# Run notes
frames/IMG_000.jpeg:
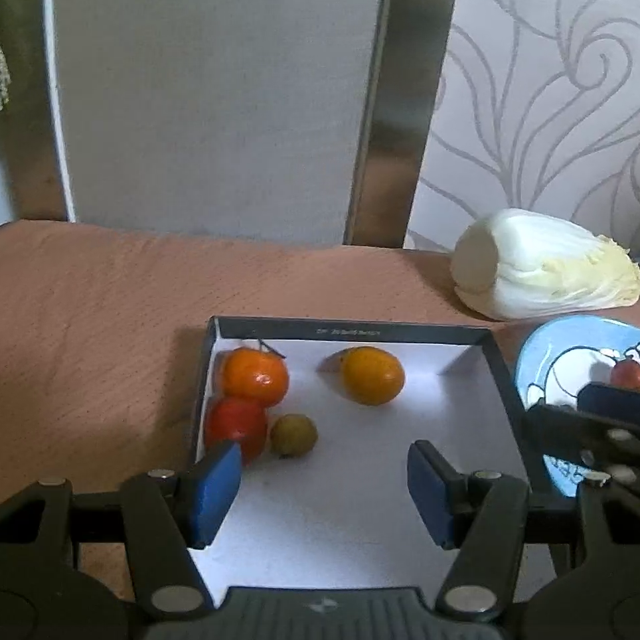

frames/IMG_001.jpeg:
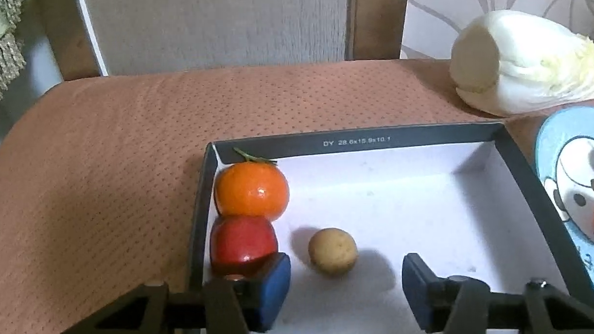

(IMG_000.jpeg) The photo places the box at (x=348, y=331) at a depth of 11.2 inches.
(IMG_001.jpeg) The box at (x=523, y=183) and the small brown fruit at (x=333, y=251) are 4.3 inches apart.
